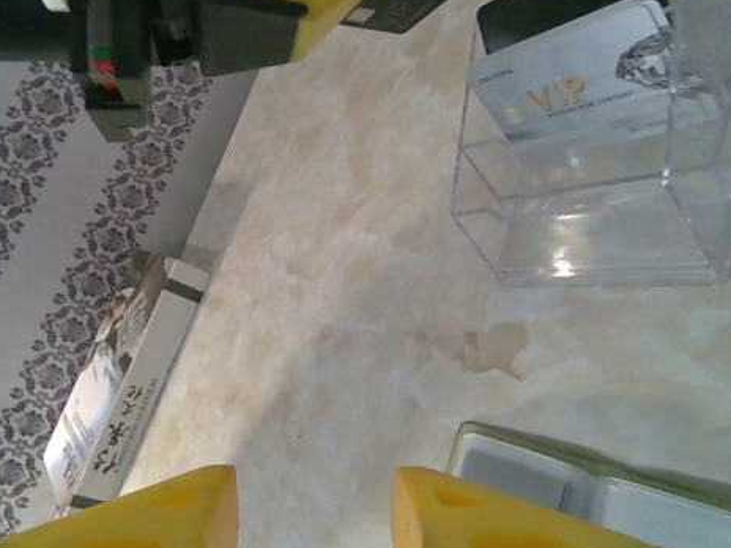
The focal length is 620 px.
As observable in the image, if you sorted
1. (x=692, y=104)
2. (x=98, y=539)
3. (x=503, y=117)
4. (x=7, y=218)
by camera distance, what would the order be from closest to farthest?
(x=98, y=539), (x=692, y=104), (x=503, y=117), (x=7, y=218)

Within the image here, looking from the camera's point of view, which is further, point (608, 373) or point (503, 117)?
point (503, 117)

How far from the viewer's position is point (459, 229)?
0.358 meters

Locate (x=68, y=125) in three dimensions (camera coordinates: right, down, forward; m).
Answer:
(-0.355, -0.178, 0.708)

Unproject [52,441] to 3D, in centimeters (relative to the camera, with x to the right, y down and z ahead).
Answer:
(-36.5, 19.6, 69.4)

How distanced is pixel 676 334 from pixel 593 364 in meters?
0.034

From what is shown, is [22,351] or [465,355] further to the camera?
[22,351]

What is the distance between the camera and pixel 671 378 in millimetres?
235

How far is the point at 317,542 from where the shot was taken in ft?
1.133

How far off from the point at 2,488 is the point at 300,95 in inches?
22.17

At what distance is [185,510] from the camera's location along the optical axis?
2.91 inches

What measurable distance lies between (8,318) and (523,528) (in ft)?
2.445

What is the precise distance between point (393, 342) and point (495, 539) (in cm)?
29.1

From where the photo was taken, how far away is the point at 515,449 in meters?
0.269

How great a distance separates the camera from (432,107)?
1.405 feet

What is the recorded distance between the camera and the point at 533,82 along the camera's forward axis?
0.272 metres

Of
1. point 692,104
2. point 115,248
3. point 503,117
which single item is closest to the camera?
point 692,104

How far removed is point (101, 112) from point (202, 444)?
1.190 feet

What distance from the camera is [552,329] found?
283 millimetres

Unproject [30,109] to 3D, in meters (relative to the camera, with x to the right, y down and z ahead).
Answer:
(-0.388, -0.191, 0.683)

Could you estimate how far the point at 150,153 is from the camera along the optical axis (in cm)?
76.7

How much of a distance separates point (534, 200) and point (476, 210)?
3.7cm
